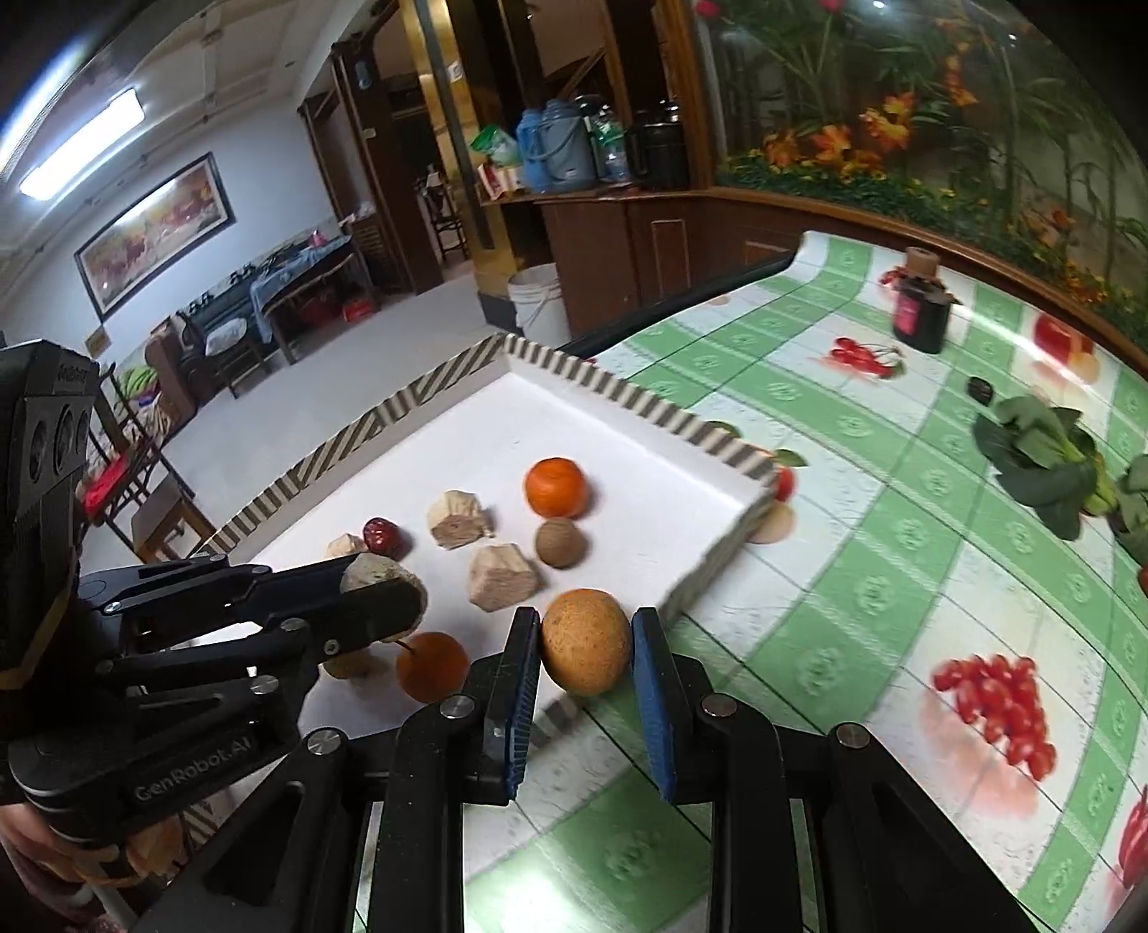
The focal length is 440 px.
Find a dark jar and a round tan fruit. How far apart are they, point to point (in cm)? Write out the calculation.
Dark jar: at (921, 311), depth: about 27.1 cm
Round tan fruit: at (585, 649), depth: about 10.7 cm
Gap in the image plane: about 36.5 cm
Depth gap = 27.1 - 10.7 = 16.4 cm
Distance = sqrt(gap in the image plane^2 + depth gap^2) = sqrt(36.5^2 + 16.4^2) = 40.0 cm
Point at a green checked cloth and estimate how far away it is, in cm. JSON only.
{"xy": [896, 545], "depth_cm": 18.5}
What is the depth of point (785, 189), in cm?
87.3
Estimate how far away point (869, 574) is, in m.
0.179
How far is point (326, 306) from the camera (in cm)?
309.5
